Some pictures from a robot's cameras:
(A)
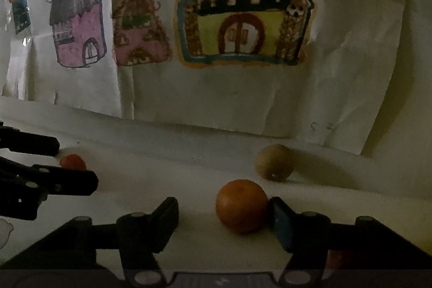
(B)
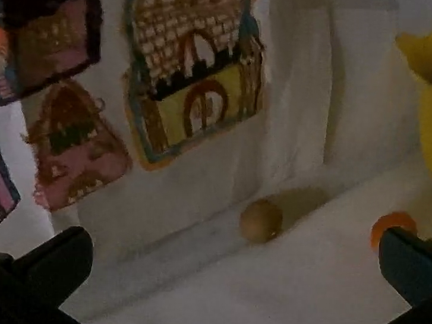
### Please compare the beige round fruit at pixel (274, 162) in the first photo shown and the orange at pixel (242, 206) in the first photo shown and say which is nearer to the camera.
the orange

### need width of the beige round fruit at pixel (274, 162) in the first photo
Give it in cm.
about 3.0 centimetres

